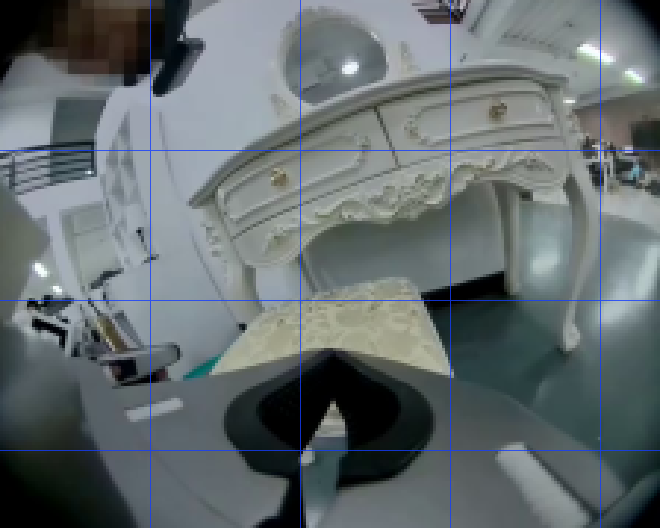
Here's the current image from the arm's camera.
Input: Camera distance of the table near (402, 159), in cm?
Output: 24.5 cm
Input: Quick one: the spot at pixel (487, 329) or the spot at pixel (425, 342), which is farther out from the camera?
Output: the spot at pixel (487, 329)
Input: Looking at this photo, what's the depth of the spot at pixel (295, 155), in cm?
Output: 27.5 cm
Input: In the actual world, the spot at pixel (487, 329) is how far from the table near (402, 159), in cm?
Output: 67.7 cm
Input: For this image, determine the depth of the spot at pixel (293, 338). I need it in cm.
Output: 23.7 cm
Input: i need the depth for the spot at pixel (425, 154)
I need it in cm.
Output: 23.1 cm
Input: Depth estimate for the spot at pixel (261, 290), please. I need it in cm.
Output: 96.4 cm
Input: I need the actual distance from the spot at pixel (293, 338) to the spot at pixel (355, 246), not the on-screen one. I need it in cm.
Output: 54.9 cm
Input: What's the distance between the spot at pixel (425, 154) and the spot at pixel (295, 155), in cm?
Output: 22.2 cm
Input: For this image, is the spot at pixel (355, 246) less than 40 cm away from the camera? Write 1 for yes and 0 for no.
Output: 0
